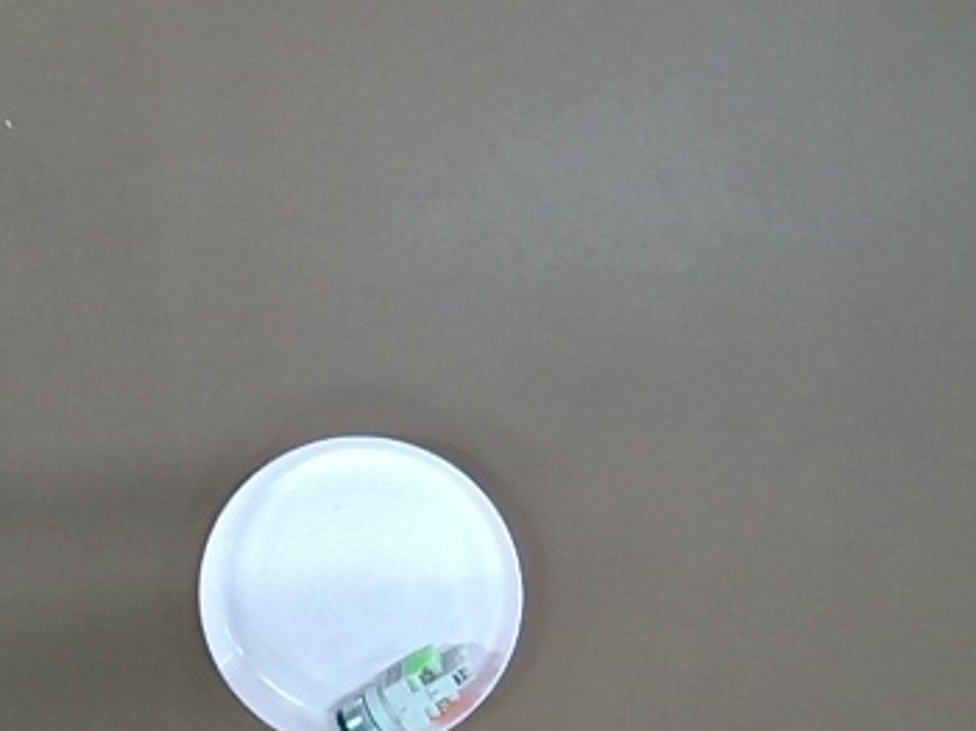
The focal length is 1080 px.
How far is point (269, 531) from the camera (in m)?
0.62
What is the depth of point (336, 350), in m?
0.62
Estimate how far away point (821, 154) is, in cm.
60.8
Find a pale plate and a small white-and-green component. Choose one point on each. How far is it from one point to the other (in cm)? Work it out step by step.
Pale plate: pixel (322, 534), depth ≈ 62.4 cm
Small white-and-green component: pixel (414, 696), depth ≈ 60.0 cm
Gap across the image ≈ 10.2 cm
Depth gap = 62.4 − 60.0 = 2.4 cm
Straight-line distance = √(gap across the image² + depth gap²) = √(10.2² + 2.4²) = 10.5 cm
